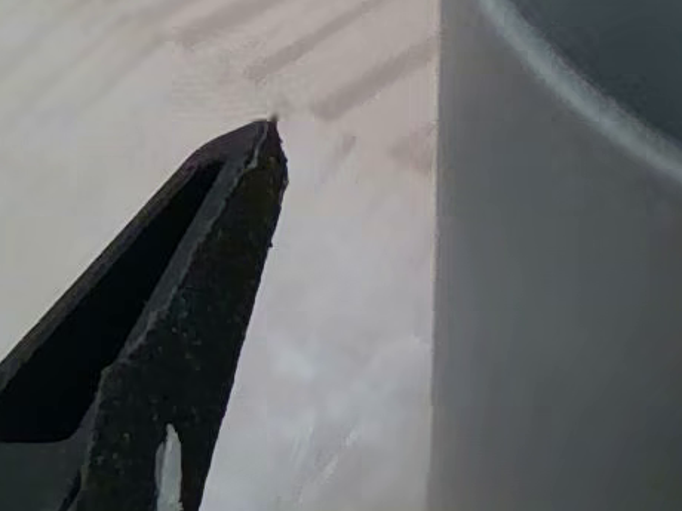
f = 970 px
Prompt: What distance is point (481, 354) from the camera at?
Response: 11.0cm

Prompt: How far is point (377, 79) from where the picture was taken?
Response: 24.6cm

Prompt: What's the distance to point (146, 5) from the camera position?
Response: 26.3cm

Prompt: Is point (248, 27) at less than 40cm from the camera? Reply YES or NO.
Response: YES

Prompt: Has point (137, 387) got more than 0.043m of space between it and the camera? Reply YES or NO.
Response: YES

